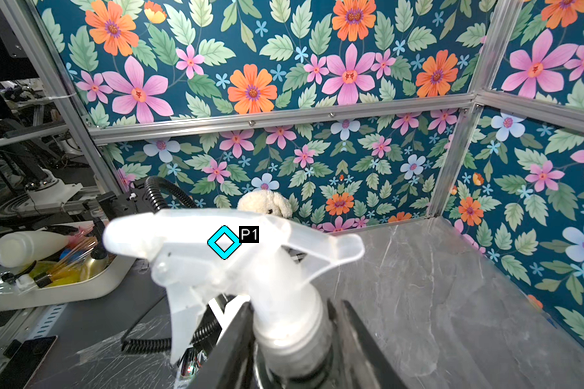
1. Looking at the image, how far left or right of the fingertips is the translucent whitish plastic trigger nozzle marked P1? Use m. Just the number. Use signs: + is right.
-0.024
